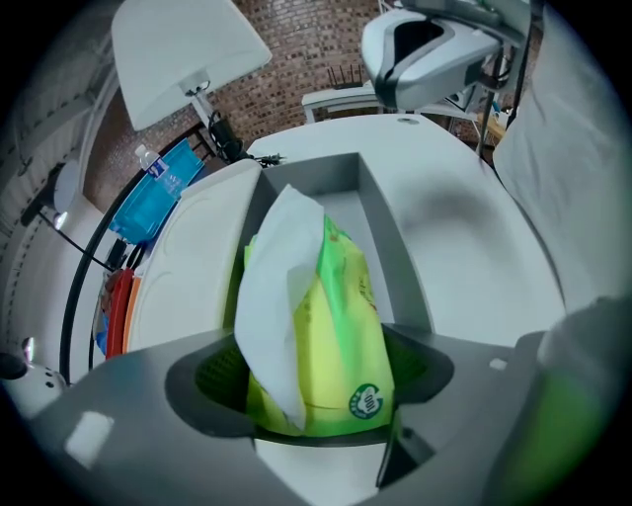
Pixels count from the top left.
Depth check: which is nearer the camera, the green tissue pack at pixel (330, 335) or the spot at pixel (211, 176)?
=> green tissue pack at pixel (330, 335)
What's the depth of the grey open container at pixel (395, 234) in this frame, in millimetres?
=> 102
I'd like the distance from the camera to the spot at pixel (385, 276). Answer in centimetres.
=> 13.3
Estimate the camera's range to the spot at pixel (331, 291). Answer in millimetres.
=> 88
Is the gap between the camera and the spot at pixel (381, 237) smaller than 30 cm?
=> Yes
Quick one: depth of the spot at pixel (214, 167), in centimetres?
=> 46.4
